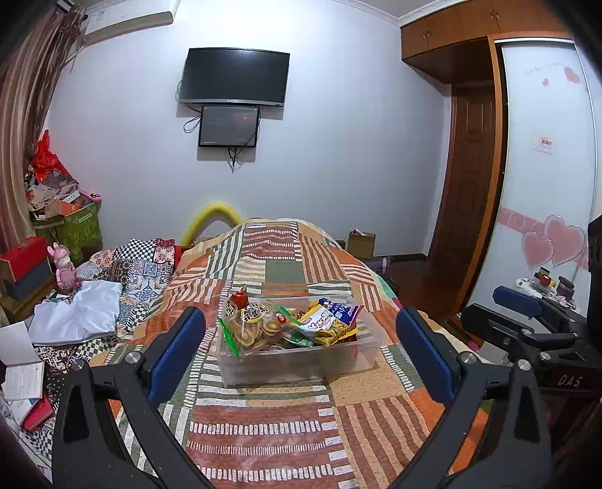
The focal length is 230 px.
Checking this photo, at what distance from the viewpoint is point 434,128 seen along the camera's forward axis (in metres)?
1.872

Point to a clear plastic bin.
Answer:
(301, 363)

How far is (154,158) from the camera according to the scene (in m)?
1.314

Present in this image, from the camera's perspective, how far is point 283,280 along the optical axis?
62.2 cm

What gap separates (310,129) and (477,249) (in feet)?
4.653

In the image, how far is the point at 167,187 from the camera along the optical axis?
1419 millimetres

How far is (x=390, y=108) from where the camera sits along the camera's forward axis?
5.500ft

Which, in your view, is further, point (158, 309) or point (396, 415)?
point (158, 309)

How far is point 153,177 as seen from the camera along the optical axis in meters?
1.359

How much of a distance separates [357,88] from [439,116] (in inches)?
40.61

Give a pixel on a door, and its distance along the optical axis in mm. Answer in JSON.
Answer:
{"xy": [466, 180], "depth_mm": 1746}

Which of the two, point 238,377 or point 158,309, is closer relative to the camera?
point 238,377

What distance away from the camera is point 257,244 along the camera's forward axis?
747 millimetres

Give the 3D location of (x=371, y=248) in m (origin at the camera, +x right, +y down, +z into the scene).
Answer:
(0.526, 0.042, 1.691)

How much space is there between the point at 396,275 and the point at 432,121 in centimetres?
160.1

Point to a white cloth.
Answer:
[83, 312]

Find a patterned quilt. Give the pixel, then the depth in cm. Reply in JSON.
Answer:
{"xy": [142, 271], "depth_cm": 85.4}

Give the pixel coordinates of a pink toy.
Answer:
[64,271]

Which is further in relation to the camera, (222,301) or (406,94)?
(406,94)

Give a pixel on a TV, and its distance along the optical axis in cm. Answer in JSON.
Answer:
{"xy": [234, 77], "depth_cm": 122.1}

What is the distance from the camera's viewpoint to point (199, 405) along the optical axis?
0.812 ft

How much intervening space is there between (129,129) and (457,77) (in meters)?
2.915

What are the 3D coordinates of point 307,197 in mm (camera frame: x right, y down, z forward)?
(42, -352, 1768)
